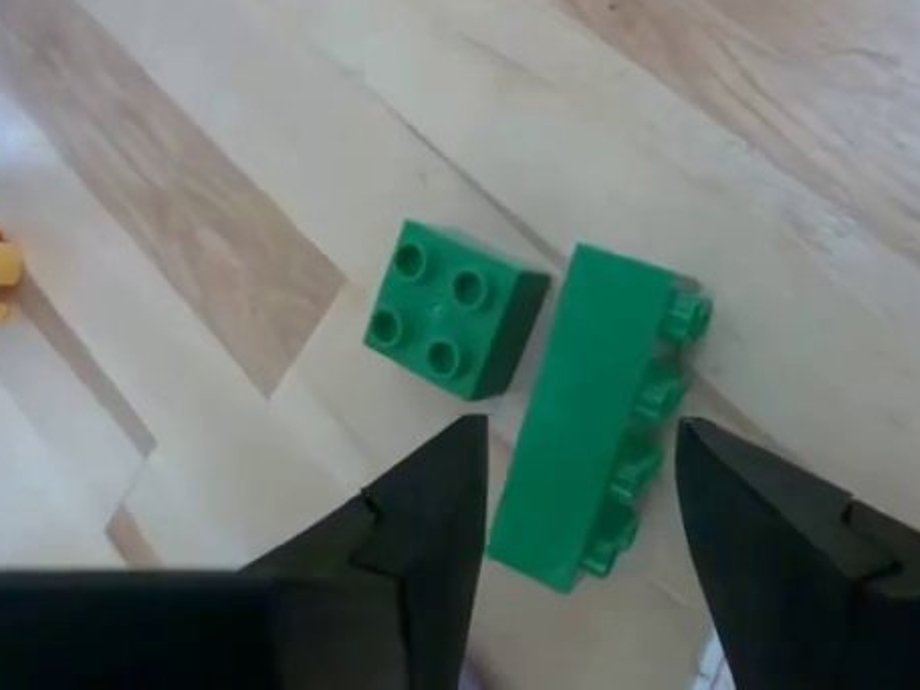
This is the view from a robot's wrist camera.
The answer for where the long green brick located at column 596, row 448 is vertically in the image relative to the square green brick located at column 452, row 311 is down.
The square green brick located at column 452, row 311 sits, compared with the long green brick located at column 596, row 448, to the left in the photo.
